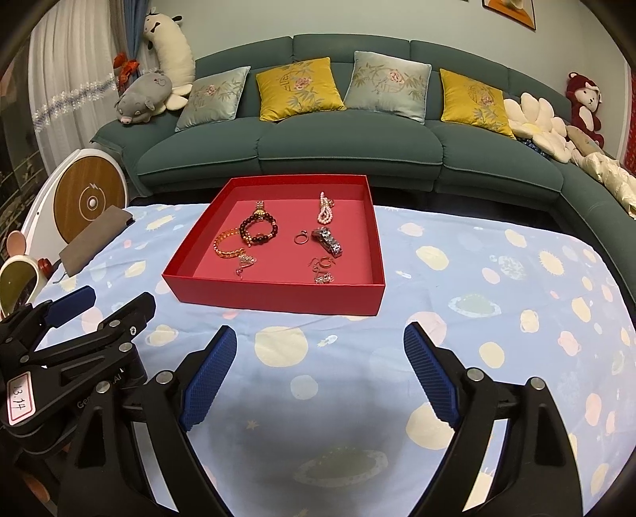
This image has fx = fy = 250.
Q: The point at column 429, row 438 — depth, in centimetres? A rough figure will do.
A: 15
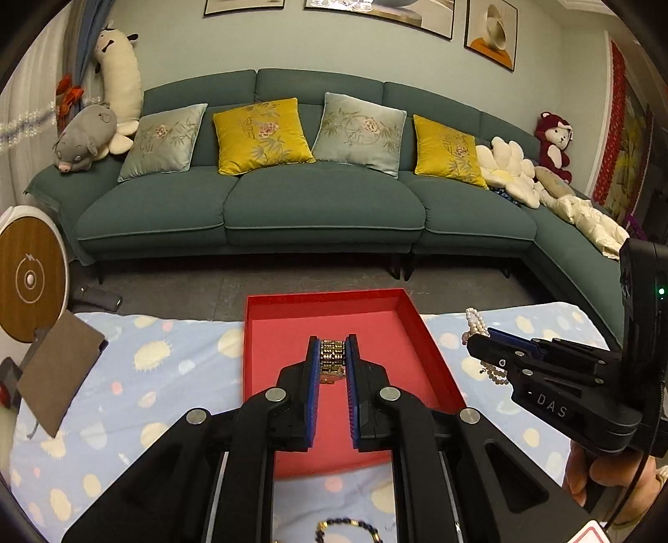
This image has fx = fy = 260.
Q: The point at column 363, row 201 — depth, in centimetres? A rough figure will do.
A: 85
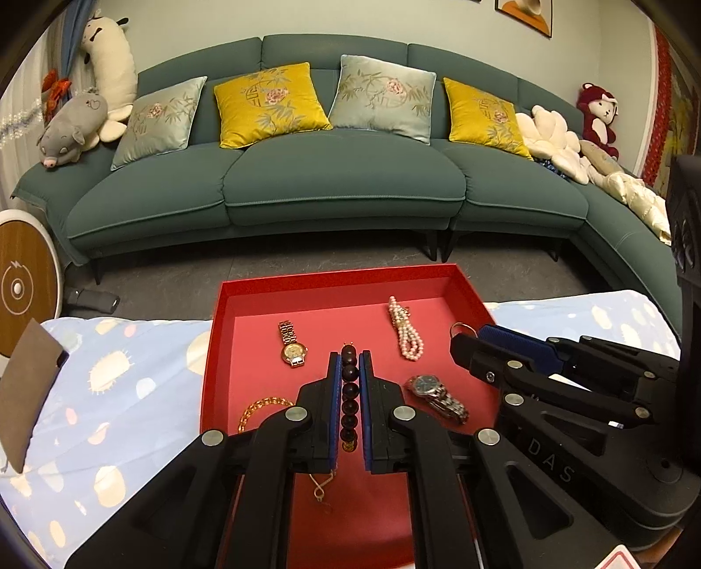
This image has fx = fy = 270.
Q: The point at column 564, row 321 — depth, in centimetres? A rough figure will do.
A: 28
